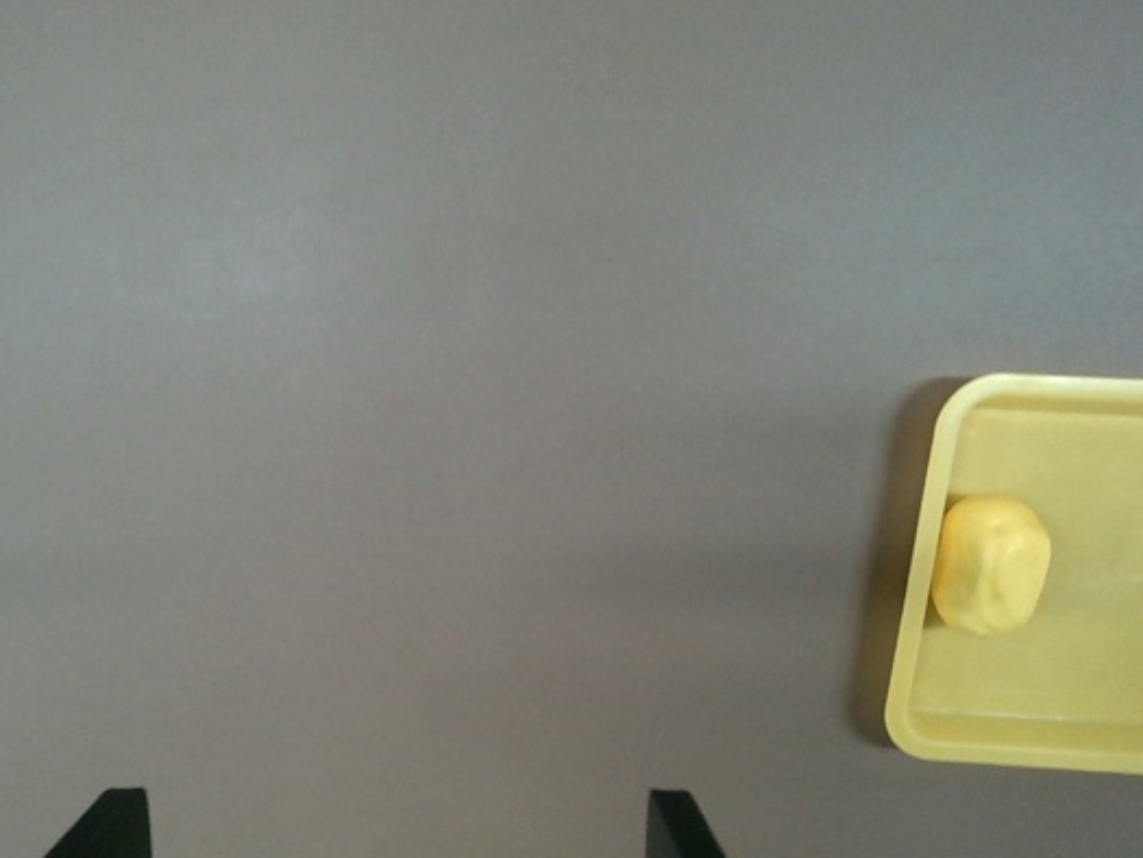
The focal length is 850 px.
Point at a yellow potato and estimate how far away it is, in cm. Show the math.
Pixel: (996, 541)
Edges: (977, 635), (1005, 498)
Span in pixels = sqrt((1005 - 977)**2 + (635 - 498)**2) = 140 px
Physical span ~ 9.0 cm
Distance = focal length * physical span / span in pixels = 850 * 9.0 / 140 = 54.6 cm
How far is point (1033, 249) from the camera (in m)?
0.52
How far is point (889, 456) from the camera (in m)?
0.55
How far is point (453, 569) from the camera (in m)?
0.59
